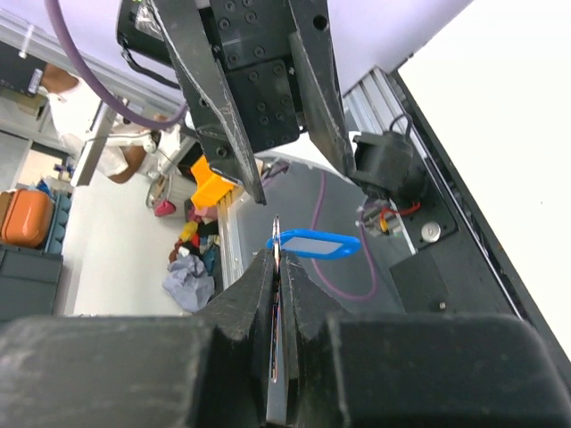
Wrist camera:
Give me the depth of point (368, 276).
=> 590 mm or so.
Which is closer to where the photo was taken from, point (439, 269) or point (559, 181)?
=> That would be point (559, 181).
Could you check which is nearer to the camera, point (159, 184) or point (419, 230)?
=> Point (419, 230).
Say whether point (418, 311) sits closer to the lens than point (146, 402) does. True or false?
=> false
